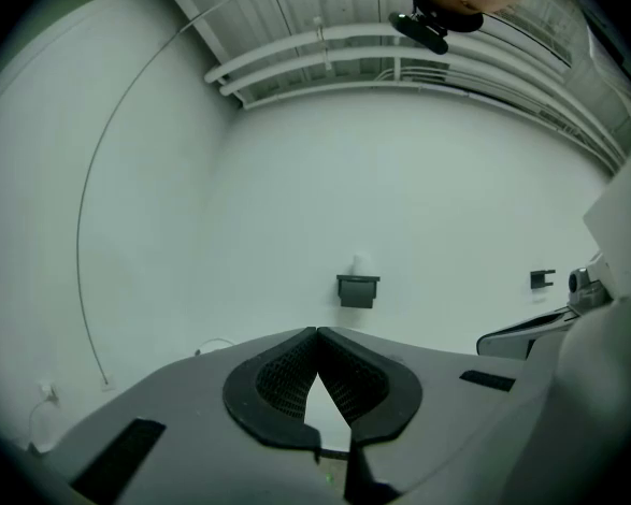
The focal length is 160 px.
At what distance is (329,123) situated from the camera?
3.029ft

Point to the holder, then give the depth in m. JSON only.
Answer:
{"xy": [359, 289], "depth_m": 0.630}

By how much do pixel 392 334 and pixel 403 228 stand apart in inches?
19.54

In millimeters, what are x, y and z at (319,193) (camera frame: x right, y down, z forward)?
(24, -313, 839)

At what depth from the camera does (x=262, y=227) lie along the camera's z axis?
872 millimetres

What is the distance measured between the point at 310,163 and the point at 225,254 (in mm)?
737

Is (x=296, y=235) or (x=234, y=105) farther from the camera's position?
(x=234, y=105)

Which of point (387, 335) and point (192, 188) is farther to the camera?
point (192, 188)

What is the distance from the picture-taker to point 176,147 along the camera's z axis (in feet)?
2.34

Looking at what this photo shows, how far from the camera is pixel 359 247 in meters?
0.75

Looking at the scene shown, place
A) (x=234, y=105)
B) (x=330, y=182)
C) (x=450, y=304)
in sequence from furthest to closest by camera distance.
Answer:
(x=234, y=105) > (x=330, y=182) > (x=450, y=304)

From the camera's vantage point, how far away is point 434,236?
684 millimetres

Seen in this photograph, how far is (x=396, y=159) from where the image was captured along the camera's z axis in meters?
0.79

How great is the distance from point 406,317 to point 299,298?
1.660ft

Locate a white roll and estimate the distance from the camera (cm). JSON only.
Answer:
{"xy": [361, 263], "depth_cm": 68.6}

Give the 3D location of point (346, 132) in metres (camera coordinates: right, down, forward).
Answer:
(0.201, -0.758, 0.882)

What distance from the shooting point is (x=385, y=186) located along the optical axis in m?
0.78

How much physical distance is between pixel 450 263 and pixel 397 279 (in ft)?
0.93

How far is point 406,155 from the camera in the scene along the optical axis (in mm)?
783
